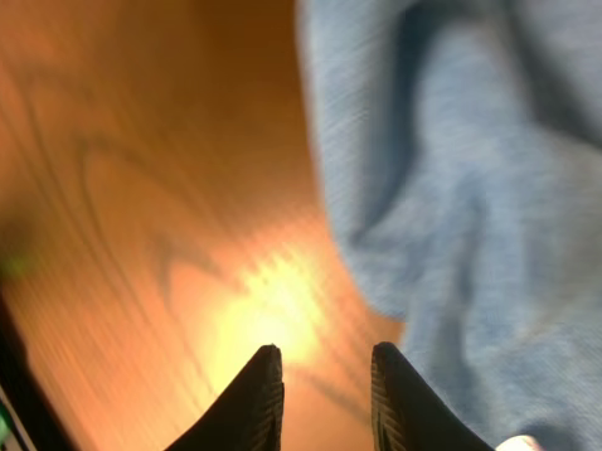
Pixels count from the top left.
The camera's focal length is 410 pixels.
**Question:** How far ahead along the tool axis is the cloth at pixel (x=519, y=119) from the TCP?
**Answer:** 121 millimeters.

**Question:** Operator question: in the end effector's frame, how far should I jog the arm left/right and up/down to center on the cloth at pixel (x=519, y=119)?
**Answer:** 91 millimeters to the right; 37 millimeters up.

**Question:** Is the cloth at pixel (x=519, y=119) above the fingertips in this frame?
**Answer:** Yes.

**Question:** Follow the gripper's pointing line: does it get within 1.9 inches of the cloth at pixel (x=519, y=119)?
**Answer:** No.

